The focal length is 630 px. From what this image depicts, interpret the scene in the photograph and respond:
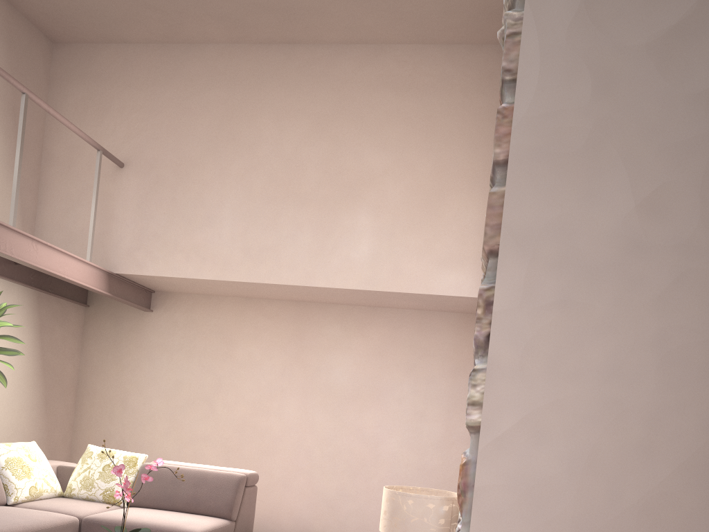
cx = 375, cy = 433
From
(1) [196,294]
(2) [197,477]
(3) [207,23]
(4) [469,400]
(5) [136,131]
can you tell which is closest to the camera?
(4) [469,400]

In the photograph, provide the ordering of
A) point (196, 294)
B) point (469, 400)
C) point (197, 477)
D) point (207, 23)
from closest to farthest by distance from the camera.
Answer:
point (469, 400), point (197, 477), point (207, 23), point (196, 294)

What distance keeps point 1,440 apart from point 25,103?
2682 mm

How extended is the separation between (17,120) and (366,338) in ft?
11.4

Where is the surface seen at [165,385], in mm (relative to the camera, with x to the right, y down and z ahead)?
(-2072, -475, 6175)

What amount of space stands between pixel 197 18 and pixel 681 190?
19.1 feet

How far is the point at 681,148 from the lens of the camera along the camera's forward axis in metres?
0.50

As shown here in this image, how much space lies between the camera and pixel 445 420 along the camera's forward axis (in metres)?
5.73

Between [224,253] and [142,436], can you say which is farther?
[142,436]

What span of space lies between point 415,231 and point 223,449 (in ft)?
8.91

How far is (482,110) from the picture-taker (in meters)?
5.02

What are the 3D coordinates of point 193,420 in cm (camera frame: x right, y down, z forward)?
(-178, -13, 612)

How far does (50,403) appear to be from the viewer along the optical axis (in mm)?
5965

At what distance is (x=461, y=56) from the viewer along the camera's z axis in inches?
199

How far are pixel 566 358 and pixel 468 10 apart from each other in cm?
518

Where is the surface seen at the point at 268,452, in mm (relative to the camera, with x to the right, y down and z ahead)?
(-1020, 181, 5997)

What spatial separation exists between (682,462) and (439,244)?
4839 mm

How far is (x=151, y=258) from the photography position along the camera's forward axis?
5.47m

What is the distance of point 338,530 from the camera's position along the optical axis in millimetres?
5882

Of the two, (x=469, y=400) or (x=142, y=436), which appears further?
(x=142, y=436)

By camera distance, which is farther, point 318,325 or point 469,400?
point 318,325

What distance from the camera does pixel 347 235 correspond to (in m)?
5.19

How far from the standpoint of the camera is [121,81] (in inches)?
218
